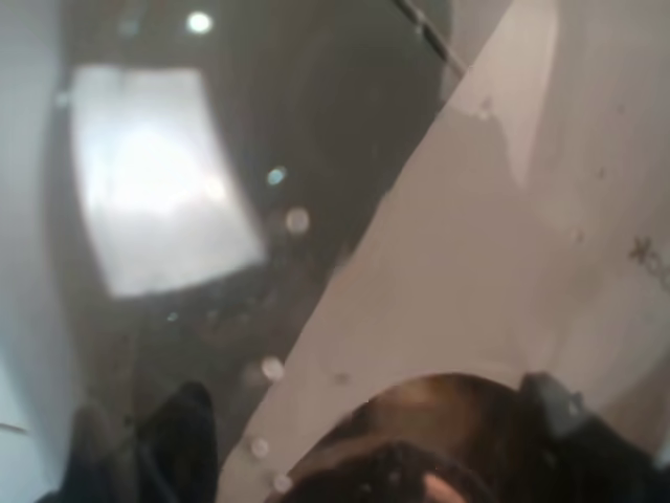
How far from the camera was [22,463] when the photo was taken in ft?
1.485
